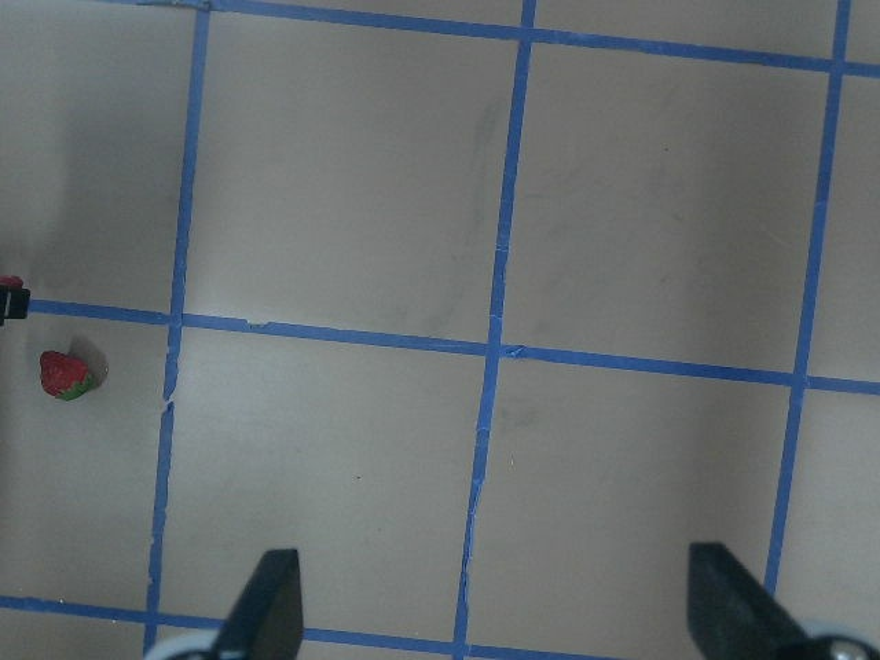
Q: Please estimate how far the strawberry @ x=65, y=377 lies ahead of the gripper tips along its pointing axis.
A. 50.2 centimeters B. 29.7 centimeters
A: B.
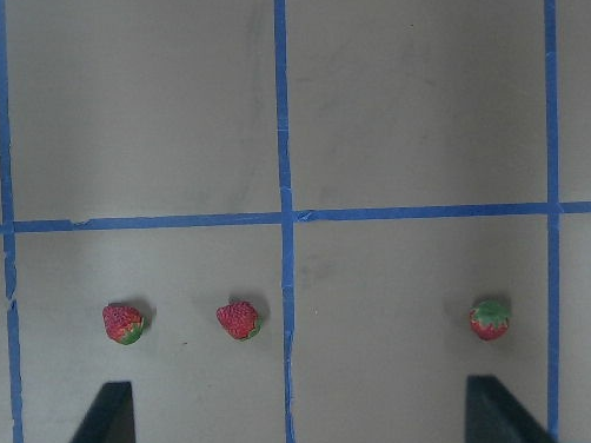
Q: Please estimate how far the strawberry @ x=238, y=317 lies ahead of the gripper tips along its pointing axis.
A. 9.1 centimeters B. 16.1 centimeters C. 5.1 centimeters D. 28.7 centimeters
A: D.
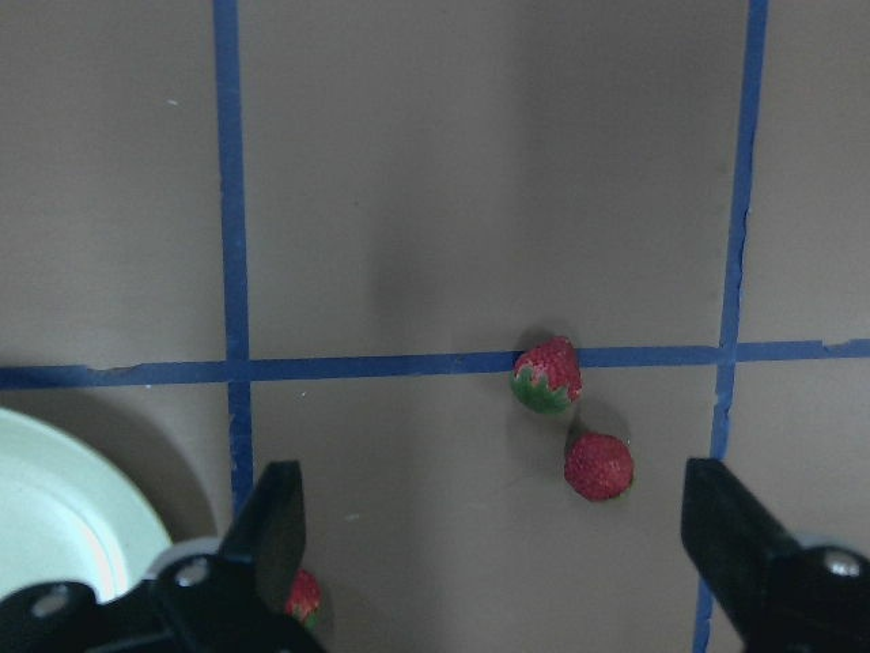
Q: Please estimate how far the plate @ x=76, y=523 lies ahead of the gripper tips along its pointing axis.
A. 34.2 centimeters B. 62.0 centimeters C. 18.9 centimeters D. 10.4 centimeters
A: D.
